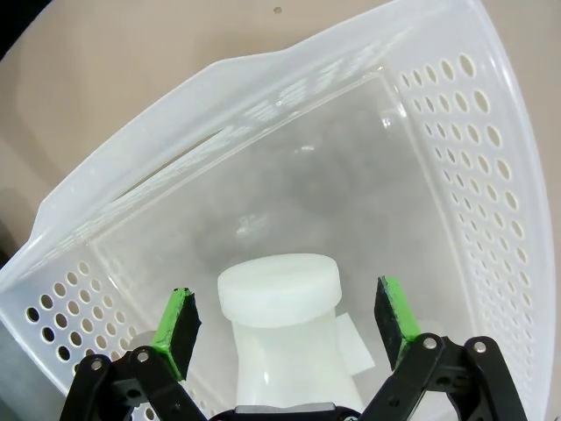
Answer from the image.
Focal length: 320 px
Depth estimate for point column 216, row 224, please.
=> 6 inches
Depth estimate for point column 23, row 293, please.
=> 4 inches
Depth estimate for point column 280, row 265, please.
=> 5 inches
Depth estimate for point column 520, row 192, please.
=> 3 inches
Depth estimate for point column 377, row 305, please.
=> 5 inches
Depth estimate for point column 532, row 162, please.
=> 3 inches
